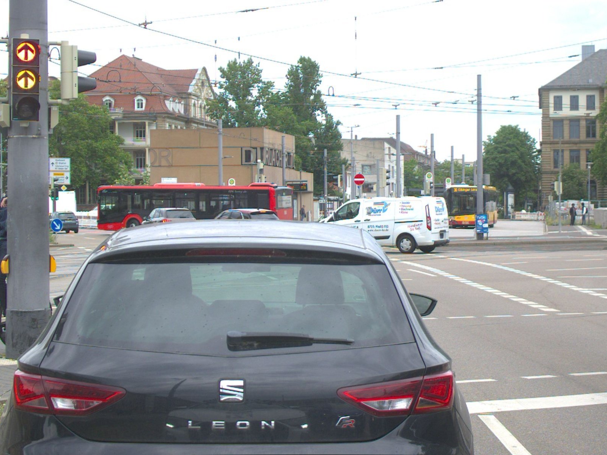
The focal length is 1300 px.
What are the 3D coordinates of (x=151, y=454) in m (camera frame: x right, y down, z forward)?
(-0.49, 0.72, 4.17)

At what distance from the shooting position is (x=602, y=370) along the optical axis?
12.8 m

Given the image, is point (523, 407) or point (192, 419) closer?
point (192, 419)

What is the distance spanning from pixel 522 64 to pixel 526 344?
21932 millimetres

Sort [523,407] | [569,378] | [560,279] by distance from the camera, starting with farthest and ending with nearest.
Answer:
1. [560,279]
2. [569,378]
3. [523,407]

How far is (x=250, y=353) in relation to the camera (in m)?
4.26

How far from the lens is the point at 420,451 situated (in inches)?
168

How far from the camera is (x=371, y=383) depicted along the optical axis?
431 centimetres

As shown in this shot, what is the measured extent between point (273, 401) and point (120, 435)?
521 millimetres

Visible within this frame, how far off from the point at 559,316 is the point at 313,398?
1608cm

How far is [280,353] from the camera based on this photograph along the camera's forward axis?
4308 mm

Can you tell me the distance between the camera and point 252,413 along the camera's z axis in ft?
13.7

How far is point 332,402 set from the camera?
420 cm

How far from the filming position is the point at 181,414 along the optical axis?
4145 mm

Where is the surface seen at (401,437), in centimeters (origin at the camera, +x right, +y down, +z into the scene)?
(32, 69, 427)

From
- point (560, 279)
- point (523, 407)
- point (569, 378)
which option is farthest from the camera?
point (560, 279)

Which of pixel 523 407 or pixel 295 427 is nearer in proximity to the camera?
pixel 295 427

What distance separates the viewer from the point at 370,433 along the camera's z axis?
432 cm

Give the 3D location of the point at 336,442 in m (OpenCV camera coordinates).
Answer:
(0.11, 0.70, 4.25)

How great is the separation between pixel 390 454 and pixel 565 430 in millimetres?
5160

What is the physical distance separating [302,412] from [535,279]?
24.5 metres

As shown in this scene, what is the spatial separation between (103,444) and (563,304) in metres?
18.6

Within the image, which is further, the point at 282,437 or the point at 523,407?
the point at 523,407
